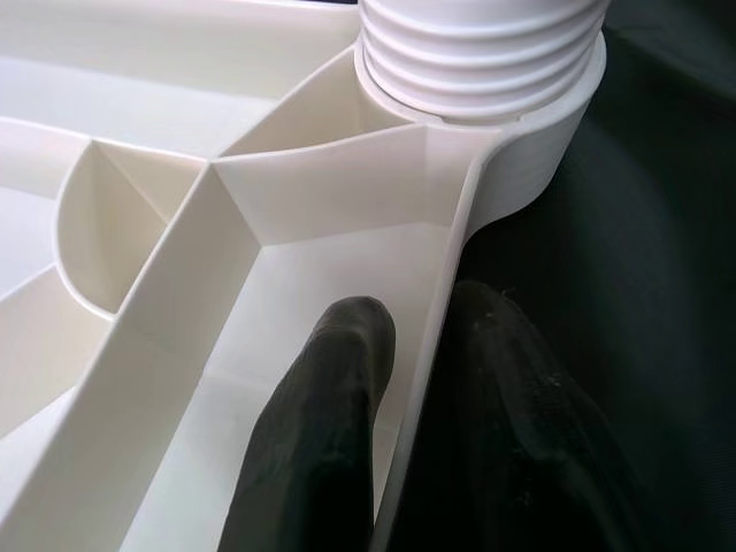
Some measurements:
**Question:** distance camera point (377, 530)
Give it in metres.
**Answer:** approximately 0.064 metres

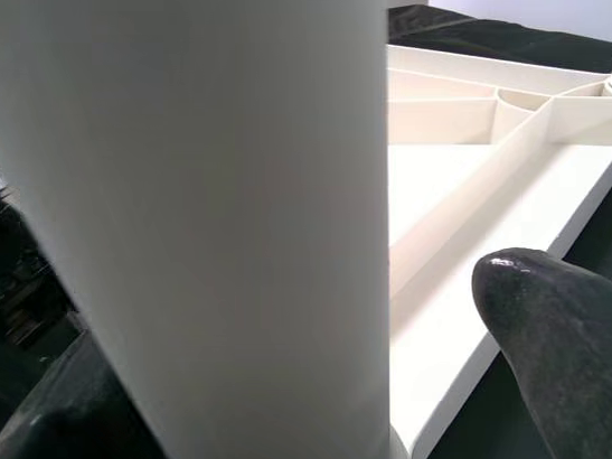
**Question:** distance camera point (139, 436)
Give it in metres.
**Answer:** approximately 0.061 metres

